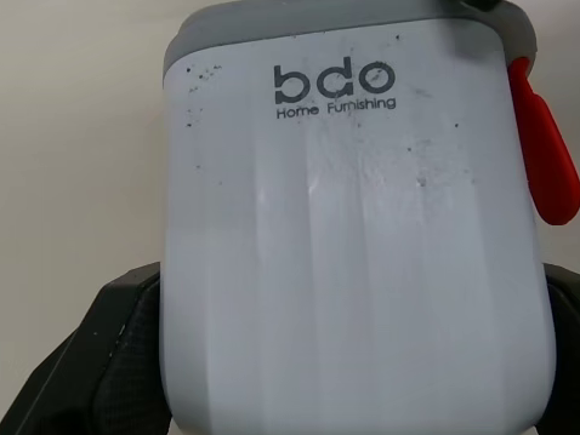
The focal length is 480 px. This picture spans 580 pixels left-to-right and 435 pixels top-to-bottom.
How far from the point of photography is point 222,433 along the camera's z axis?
0.212ft

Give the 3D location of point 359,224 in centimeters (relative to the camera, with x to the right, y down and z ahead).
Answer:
(1.0, 0.1, 7.0)

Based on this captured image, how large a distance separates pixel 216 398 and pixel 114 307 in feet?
0.070

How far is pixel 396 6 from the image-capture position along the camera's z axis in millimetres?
82

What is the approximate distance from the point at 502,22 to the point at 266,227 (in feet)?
0.183

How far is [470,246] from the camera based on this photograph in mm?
68

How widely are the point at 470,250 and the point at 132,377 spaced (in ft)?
0.169

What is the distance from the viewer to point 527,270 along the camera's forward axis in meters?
0.069

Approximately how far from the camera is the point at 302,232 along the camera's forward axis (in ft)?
0.232

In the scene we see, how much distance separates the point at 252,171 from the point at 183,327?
0.026 metres

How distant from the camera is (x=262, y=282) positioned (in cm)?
6.9

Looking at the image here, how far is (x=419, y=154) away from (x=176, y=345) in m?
0.046

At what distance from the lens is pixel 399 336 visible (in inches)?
2.55

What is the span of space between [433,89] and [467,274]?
0.030m

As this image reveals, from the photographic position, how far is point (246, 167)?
7.6 centimetres

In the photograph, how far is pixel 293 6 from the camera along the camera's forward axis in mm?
86

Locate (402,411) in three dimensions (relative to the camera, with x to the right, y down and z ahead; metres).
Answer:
(0.015, 0.026, 0.062)

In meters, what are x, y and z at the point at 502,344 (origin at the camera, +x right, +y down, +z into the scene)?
(0.029, 0.017, 0.064)
